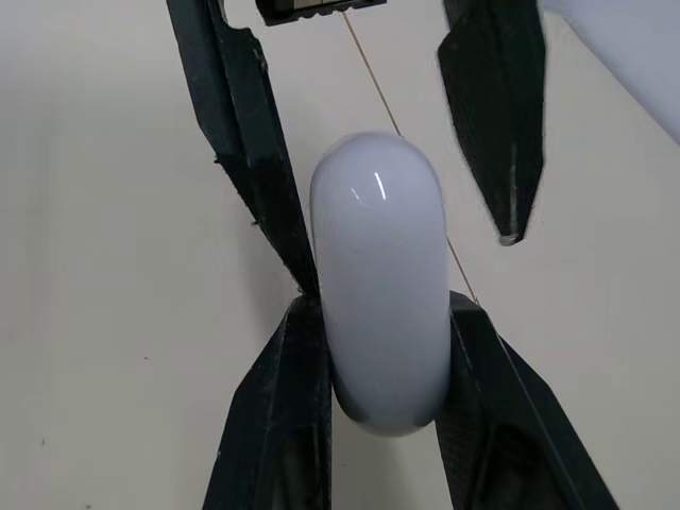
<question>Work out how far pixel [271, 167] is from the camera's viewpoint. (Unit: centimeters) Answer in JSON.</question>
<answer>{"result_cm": 8.0}</answer>
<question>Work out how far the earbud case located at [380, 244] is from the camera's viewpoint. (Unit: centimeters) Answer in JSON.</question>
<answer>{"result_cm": 6.3}</answer>
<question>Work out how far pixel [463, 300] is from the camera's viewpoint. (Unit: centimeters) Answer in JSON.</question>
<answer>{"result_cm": 7.9}</answer>
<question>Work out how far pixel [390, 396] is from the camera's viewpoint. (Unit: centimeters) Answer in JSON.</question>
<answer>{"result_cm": 6.7}</answer>
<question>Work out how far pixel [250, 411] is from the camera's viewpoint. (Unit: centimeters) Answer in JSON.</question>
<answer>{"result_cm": 6.1}</answer>
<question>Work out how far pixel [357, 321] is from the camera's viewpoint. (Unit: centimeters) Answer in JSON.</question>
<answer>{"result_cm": 6.6}</answer>
